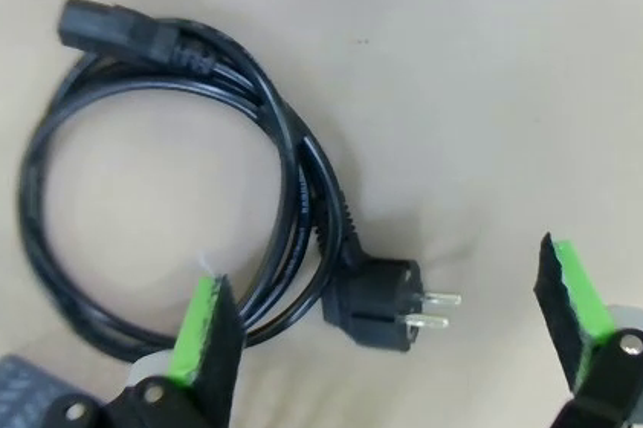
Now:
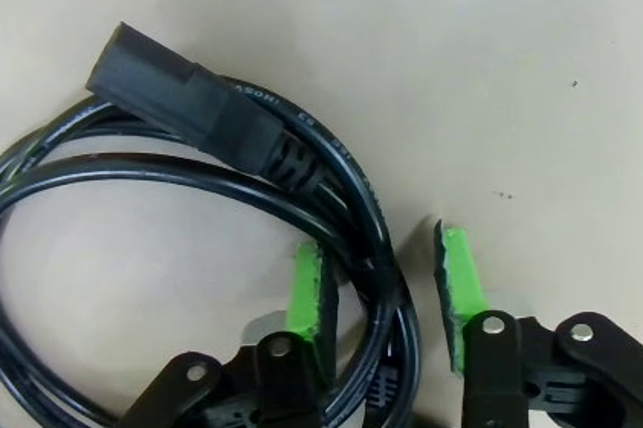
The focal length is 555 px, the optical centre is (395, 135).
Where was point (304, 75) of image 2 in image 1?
[197, 6]
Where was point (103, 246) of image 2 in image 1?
[110, 176]
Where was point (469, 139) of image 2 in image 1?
[315, 10]
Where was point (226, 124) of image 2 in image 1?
[136, 33]
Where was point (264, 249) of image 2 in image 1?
[210, 138]
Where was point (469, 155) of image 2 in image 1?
[319, 21]
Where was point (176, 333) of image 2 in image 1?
[173, 232]
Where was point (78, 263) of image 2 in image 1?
[98, 196]
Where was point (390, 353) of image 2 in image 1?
[309, 187]
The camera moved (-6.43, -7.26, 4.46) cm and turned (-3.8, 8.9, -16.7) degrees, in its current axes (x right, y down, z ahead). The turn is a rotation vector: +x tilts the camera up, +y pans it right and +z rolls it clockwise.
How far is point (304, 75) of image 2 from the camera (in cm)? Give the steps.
Match in image 1: (197, 6)
Lens distortion: too large to triangulate
Depth by eye: about 14.2 cm
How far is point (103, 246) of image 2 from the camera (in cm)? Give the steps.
Match in image 1: (110, 176)
Lens distortion: too large to triangulate
Depth by eye: about 15.5 cm
